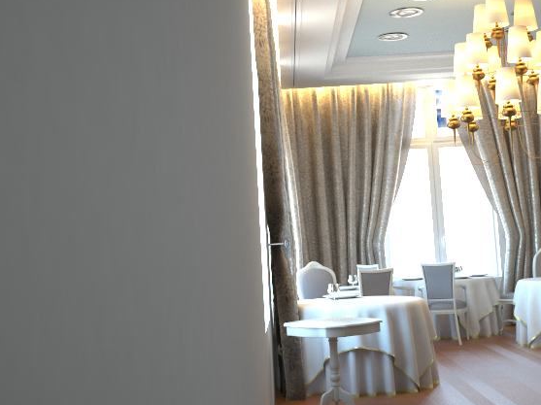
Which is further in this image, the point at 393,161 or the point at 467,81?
the point at 393,161

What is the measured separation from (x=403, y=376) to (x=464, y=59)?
11.8 feet

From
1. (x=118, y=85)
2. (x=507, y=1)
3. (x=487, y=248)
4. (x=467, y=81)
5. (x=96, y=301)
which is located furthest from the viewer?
(x=487, y=248)

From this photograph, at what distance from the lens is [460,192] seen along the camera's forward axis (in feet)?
69.3

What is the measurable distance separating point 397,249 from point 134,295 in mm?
20207

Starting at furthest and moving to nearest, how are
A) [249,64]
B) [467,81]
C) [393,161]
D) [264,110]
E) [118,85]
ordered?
[393,161] → [467,81] → [264,110] → [249,64] → [118,85]

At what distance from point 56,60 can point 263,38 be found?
23.6 feet

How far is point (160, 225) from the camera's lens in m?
1.44

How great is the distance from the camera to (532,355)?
1034 centimetres

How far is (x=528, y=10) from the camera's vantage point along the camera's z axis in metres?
9.41

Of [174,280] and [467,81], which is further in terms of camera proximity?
[467,81]

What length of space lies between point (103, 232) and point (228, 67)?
2651 millimetres

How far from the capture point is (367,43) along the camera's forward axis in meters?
12.5

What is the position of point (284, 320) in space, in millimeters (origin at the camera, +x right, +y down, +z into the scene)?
(127, 1107, 8237)

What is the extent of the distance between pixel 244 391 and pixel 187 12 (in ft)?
6.29

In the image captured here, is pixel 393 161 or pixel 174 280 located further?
pixel 393 161

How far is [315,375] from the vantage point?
325 inches

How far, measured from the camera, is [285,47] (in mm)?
11382

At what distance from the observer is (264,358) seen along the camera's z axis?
237 inches

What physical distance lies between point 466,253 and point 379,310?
13.4 m

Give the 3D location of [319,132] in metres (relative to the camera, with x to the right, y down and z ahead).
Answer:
(0.81, -1.17, 14.34)

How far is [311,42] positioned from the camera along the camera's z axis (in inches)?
441

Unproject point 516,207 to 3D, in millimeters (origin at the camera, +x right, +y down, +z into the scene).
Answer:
(3983, 71, 14121)
